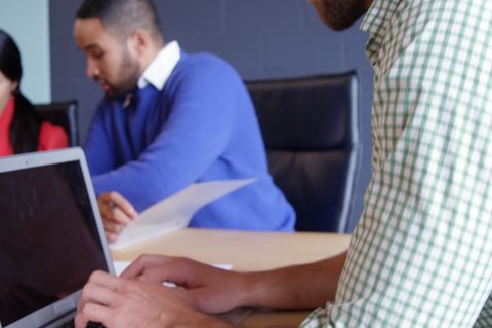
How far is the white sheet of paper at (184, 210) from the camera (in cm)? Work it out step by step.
Edge pixels: (110, 248), (235, 179)
Physical size ≈ 26.7 cm
Apparent size = √((235 − 110)² + (248 − 179)²) = 143 px
Focal length ≈ 690 px
Distance = focal length × physical size ÷ apparent size = 690 × 26.7 ÷ 143 = 128.8 cm
